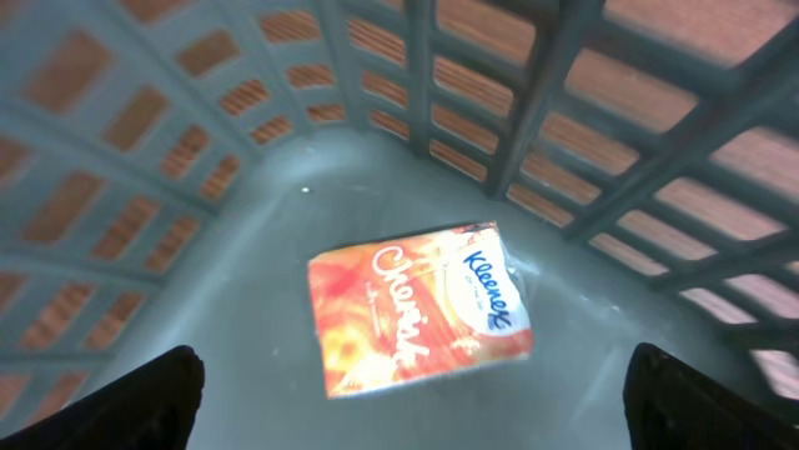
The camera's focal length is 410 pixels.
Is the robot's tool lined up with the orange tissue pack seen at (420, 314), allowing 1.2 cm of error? No.
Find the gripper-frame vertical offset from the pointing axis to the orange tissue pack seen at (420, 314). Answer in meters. 0.021 m down.
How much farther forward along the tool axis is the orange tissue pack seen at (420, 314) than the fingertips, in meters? 0.047 m.
